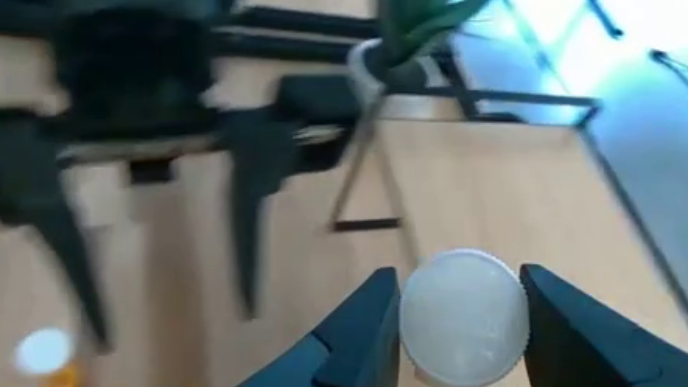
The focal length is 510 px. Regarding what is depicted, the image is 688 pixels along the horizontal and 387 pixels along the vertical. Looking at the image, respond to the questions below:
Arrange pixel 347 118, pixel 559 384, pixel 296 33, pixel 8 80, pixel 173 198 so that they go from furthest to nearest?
pixel 296 33, pixel 8 80, pixel 173 198, pixel 347 118, pixel 559 384

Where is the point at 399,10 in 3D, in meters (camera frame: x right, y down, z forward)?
(0.052, -0.169, 0.461)

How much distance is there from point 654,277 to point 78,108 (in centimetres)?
37.3

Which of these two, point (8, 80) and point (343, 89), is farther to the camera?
point (8, 80)

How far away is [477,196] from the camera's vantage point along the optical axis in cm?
35.3

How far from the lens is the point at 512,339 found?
3.48 inches

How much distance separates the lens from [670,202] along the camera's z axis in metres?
1.95

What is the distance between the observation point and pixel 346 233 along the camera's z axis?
484mm

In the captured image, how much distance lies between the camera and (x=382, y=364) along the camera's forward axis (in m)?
0.08

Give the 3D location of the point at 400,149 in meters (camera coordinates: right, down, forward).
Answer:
(0.042, -0.031, 0.362)

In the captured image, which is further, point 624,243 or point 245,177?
point 624,243

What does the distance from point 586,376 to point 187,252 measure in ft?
1.33

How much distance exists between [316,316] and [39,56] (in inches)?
14.44

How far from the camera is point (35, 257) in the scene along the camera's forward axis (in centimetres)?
40.8

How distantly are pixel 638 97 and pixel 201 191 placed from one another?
2550 millimetres

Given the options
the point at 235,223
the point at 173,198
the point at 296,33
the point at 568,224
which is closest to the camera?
the point at 235,223

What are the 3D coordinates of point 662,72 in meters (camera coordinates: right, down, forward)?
(1.773, -0.682, 2.578)

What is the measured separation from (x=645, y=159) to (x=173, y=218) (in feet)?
7.27

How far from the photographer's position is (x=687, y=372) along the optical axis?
0.06 metres

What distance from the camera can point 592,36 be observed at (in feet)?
8.57

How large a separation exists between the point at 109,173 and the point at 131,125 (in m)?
0.29

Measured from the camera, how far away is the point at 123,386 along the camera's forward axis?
1.203 feet

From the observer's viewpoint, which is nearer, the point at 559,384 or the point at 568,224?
the point at 559,384
